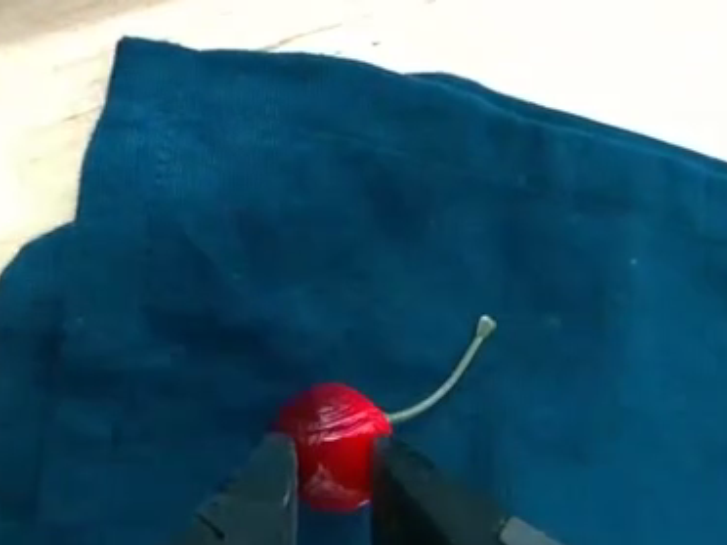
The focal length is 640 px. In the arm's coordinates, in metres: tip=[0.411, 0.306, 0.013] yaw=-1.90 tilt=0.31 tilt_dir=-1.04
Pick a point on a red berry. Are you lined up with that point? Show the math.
Red berry: at (331, 444)
Where the gripper would land: (341, 467)
Offset right in the image ≈ -0.001 m
Offset up in the image ≈ 0.004 m
Image right, in the arm's axes = (cos(yaw), sin(yaw)) = (cos(-1.90), sin(-1.90)) = (-0.323, -0.946)
Image up, in the arm's axes = (-sin(yaw), cos(yaw)) = (0.946, -0.323)
Move = offset right × image right + offset up × image up = -0.001 × (-0.323, -0.946) + 0.004 × (0.946, -0.323) = (0.004, 0.000) m
New position = tip + move = (0.411, 0.306) + (0.004, 0.000) = (0.415, 0.306) m
Distance to move = √(0.004² + 0.000²) = 0.004 m
Lined up (within 0.02 m)? 0.004 < 0.02, so yes
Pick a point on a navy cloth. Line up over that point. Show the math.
Navy cloth: at (634, 293)
Where the gripper would land: (341, 467)
Offset right in the image ≈ 0.064 m
Offset up in the image ≈ 0.029 m
Image right, in the arm's axes = (cos(yaw), sin(yaw)) = (cos(-1.90), sin(-1.90)) = (-0.323, -0.946)
Image up, in the arm's axes = (-sin(yaw), cos(yaw)) = (0.946, -0.323)
Move = offset right × image right + offset up × image up = 0.064 × (-0.323, -0.946) + 0.029 × (0.946, -0.323) = (0.007, -0.070) m
New position = tip + move = (0.411, 0.306) + (0.007, -0.070) = (0.418, 0.236) m
Distance to move = √(0.007² + (-0.070)²) = 0.070 m
Lined up to begin with (within 0.02 m)? 0.070 ≥ 0.02, so no
